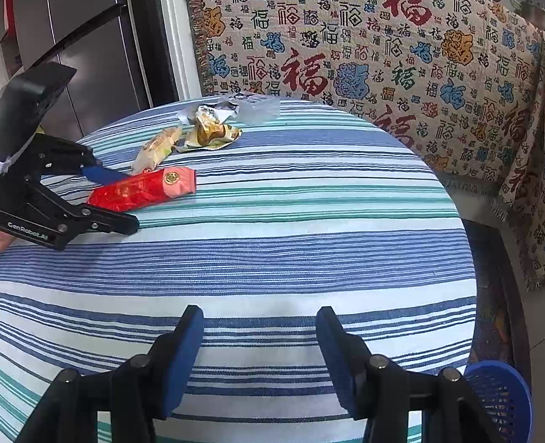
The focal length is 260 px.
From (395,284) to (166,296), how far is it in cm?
15.2

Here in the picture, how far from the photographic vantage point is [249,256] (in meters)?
0.178

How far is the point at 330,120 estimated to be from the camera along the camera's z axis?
14.67 inches

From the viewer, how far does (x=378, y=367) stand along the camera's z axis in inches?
2.76

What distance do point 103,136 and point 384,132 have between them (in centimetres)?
47.9

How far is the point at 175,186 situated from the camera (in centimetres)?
21.7

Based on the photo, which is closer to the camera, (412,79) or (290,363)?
(290,363)

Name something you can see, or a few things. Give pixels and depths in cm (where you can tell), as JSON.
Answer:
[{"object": "dark fridge", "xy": [86, 34]}, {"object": "blue trash basket", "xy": [503, 401]}, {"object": "red wrapper", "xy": [145, 193], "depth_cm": 21.4}, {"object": "patterned cloth", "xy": [369, 43], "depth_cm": 47.6}]

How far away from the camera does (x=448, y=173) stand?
0.622 meters

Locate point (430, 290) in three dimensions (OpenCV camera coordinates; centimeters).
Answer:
(11.0, 4.5, 15.0)

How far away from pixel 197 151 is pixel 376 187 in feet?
0.687

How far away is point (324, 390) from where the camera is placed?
0.110m

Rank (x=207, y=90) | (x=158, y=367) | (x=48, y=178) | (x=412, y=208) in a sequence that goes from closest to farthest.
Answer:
(x=158, y=367)
(x=412, y=208)
(x=48, y=178)
(x=207, y=90)

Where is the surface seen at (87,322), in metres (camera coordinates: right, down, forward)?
(-0.128, 0.068, 0.136)

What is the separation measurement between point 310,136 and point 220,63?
1.538ft

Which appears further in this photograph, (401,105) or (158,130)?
(401,105)

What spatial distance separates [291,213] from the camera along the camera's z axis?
211 millimetres

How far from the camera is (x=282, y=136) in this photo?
323 mm
